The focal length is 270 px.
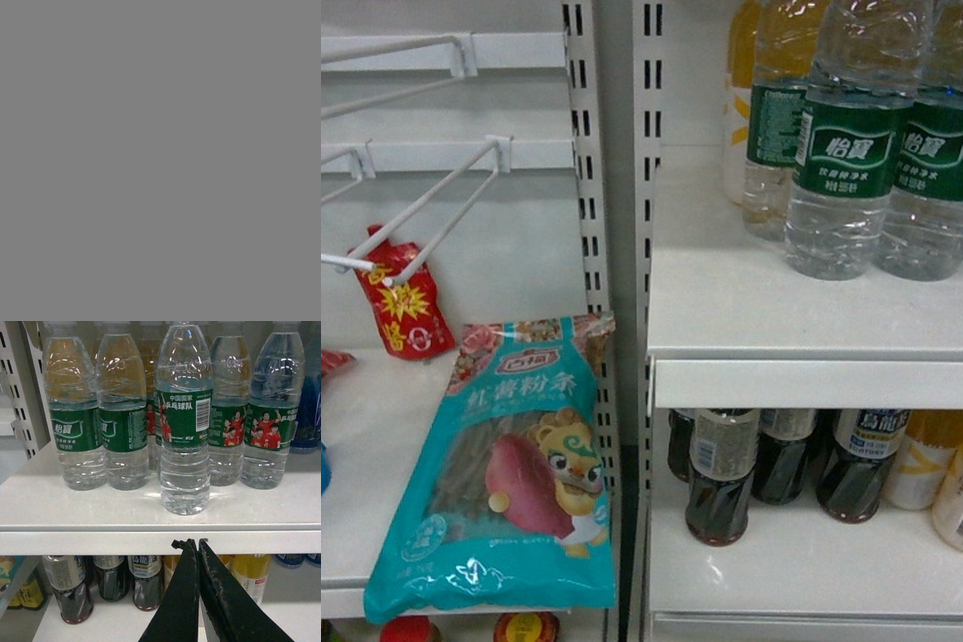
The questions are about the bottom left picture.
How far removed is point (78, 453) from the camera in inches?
14.02

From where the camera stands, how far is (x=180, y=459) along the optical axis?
0.954ft

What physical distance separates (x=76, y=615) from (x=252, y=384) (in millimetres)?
495

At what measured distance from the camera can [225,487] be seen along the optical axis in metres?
0.384

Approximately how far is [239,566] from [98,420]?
13.74 inches

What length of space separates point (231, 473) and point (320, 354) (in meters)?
0.246

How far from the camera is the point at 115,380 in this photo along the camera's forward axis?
31.7cm

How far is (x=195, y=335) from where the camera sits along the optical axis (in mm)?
253

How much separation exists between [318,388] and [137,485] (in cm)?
33.7

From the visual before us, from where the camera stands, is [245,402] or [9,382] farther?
[9,382]

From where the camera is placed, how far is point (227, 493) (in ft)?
1.211

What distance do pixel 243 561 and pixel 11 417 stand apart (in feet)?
1.876

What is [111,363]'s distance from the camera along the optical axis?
31.3cm

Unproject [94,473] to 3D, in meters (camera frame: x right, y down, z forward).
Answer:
(-0.093, -0.011, 0.380)

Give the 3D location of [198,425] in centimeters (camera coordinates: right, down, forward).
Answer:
(3.9, -5.7, 27.2)

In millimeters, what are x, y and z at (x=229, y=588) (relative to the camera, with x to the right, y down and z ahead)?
(18, 29, 71)

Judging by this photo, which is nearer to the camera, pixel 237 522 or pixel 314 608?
pixel 237 522

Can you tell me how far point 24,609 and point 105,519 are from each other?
2.269 feet

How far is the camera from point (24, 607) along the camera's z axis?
0.810 meters

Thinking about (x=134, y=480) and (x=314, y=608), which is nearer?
(x=134, y=480)

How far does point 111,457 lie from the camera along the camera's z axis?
0.359 meters
